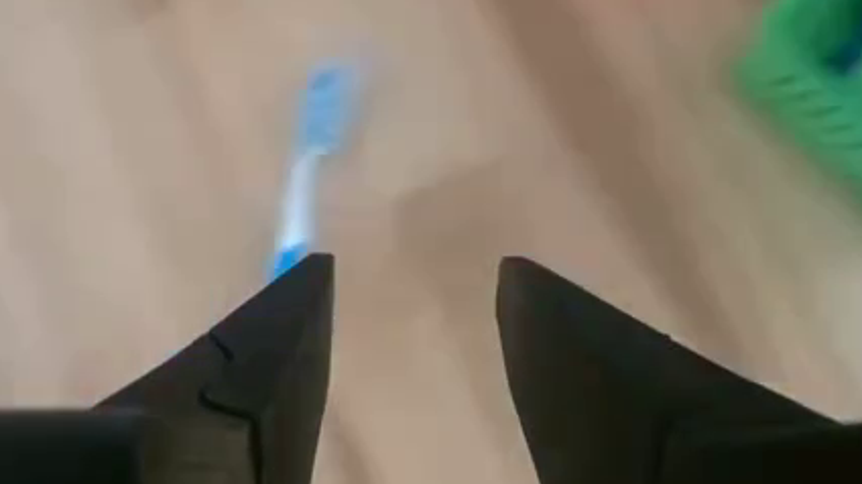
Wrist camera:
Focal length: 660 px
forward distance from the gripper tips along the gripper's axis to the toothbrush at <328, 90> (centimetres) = 14.5
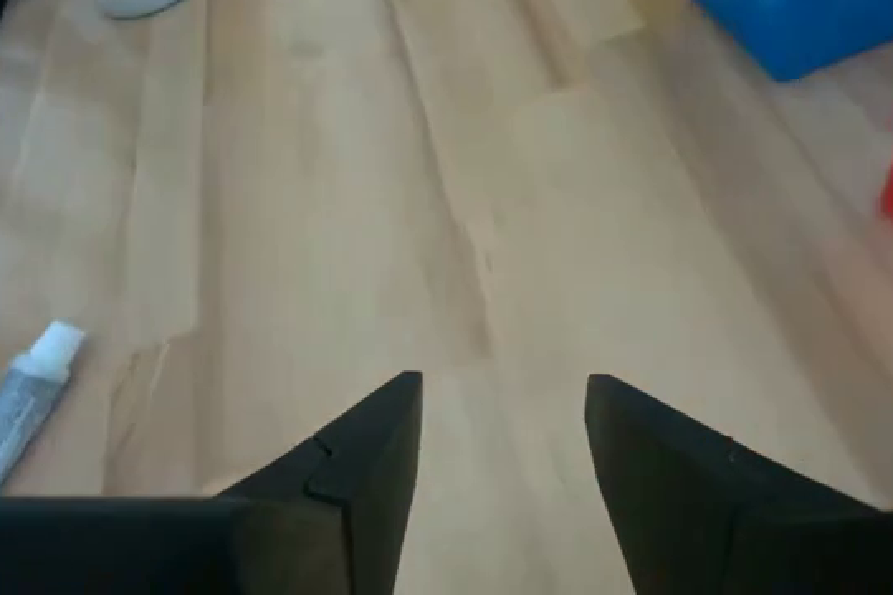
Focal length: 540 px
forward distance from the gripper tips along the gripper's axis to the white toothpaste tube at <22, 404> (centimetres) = 12.2
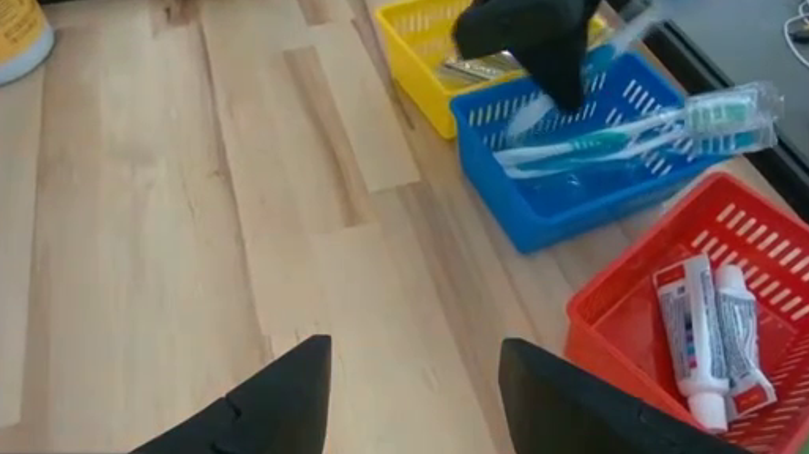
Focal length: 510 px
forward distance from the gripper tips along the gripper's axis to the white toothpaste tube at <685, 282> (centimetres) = 19.3
